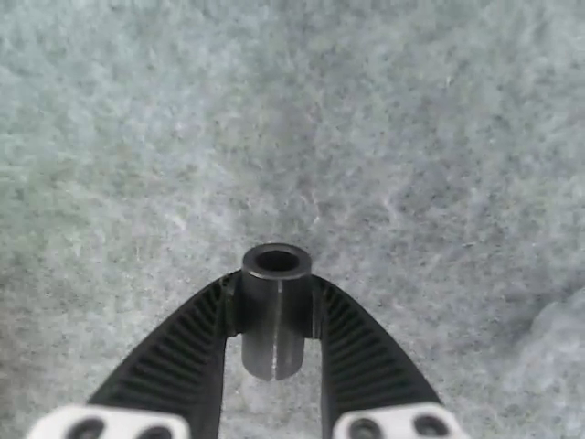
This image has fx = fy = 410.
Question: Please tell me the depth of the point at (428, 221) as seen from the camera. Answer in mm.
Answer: I'd say 131 millimetres.

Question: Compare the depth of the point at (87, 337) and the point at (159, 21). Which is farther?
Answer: The point at (87, 337) is further.

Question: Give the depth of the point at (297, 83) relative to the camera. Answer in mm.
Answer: Close to 126 millimetres.

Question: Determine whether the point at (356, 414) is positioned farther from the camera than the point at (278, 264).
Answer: no

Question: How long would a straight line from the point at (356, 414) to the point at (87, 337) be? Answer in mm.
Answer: About 112 millimetres apart.

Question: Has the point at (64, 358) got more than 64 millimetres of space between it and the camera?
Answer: yes

